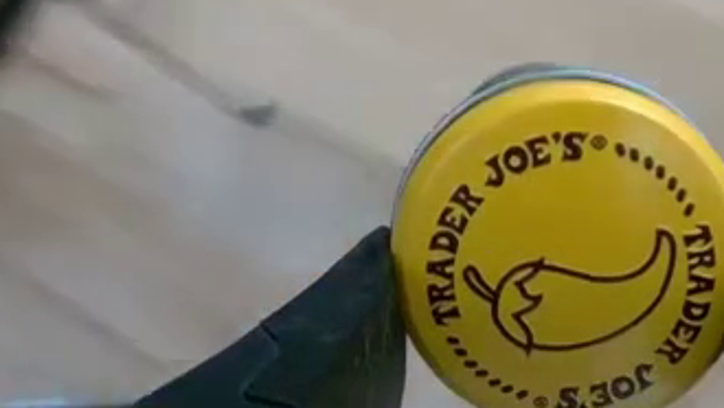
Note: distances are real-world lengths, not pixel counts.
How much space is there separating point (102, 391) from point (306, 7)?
0.293 metres

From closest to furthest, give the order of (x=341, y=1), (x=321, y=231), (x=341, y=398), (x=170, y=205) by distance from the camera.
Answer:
(x=341, y=398) → (x=341, y=1) → (x=321, y=231) → (x=170, y=205)

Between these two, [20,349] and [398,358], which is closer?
[398,358]

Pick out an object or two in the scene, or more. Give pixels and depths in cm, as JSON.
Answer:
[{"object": "yellow jar", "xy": [567, 273], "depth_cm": 9.0}]

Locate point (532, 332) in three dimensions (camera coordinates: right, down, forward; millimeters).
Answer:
(23, 17, 93)

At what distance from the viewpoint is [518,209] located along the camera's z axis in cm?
8.9

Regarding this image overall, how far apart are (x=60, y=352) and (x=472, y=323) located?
470 millimetres

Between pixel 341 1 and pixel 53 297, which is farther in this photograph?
pixel 53 297

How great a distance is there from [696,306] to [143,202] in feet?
1.527

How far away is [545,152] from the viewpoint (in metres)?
0.086

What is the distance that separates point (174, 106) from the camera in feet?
1.718

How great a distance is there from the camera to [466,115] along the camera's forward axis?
90mm

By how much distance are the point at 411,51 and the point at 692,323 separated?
24.2 centimetres

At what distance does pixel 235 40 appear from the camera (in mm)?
344

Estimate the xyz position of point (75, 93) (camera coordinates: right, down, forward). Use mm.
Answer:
(-201, -81, 551)

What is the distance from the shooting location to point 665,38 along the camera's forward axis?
0.280m

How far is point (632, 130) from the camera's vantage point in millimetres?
84

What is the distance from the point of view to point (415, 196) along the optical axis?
0.303ft
